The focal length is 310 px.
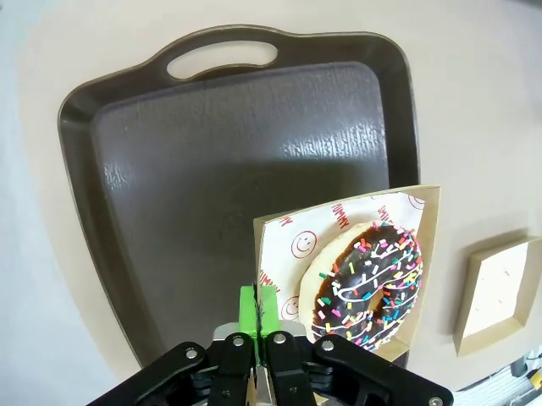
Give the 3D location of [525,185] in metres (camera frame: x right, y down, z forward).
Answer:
(0.315, -0.029, 0.276)

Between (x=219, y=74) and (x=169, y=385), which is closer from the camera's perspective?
(x=169, y=385)

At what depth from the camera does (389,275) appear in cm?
15.9

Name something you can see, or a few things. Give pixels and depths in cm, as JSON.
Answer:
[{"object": "box", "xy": [288, 245], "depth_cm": 15.5}, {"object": "sprinkled donut", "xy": [368, 283], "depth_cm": 15.5}]

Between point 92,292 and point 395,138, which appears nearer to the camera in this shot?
point 395,138

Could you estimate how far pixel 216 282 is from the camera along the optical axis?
280 mm

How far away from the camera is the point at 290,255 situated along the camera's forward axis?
0.16 metres

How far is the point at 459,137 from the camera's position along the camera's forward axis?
25.6 cm

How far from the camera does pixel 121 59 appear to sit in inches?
8.73

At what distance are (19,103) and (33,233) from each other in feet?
0.44

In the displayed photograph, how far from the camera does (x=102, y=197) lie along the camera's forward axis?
0.25 metres

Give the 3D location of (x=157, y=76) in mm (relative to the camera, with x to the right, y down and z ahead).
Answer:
(-86, -105, 217)

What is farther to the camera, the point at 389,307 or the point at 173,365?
the point at 389,307

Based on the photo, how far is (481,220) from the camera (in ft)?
0.93

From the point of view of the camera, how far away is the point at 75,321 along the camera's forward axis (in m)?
0.29

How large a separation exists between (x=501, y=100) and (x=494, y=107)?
16 millimetres

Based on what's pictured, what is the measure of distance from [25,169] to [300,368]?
1.010ft

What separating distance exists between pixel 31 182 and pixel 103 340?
19.3cm
